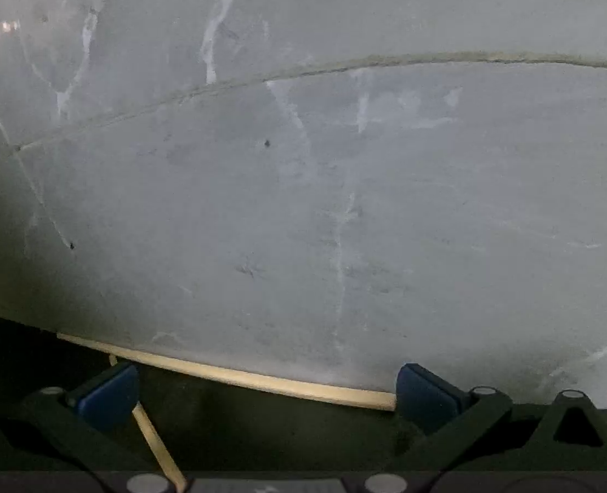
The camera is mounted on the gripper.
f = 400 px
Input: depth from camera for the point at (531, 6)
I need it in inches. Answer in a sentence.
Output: Measured from the camera, the point at (531, 6) is 3.5 inches away.
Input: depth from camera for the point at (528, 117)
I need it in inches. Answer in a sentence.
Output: Measured from the camera, the point at (528, 117) is 4.3 inches away.
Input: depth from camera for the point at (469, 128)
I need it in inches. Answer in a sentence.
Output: Measured from the camera, the point at (469, 128) is 4.7 inches away.
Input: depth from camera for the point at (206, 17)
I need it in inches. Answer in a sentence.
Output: Measured from the camera, the point at (206, 17) is 4.6 inches away.
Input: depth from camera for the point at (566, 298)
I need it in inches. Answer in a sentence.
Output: Measured from the camera, the point at (566, 298) is 5.6 inches away.
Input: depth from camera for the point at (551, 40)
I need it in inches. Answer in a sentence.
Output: Measured from the camera, the point at (551, 40) is 3.6 inches away.
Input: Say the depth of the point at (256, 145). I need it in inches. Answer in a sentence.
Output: The distance between the camera and the point at (256, 145) comes out to 5.6 inches.
